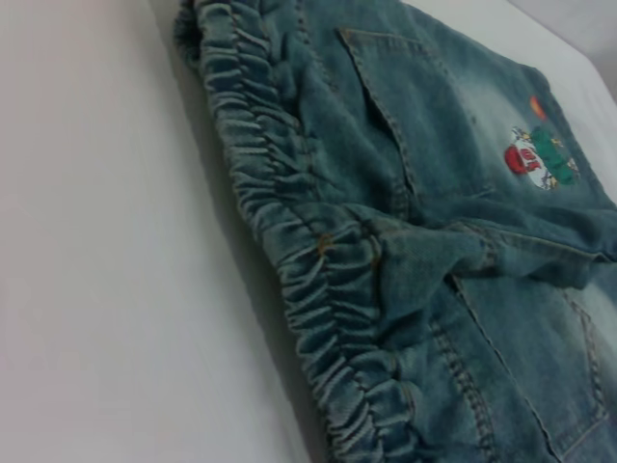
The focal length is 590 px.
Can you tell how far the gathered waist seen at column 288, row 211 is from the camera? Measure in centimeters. 27 centimeters from the camera.
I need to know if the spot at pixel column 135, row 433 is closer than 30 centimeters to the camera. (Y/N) Y.
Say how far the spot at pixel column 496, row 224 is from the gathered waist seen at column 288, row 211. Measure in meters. Straight line: 0.14 meters.
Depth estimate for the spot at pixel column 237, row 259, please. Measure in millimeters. The camera is 267 millimeters from the spot at pixel column 237, row 259.
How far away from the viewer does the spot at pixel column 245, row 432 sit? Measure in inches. The depth is 9 inches.
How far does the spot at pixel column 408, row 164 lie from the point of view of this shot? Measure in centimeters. Estimated at 38 centimeters.
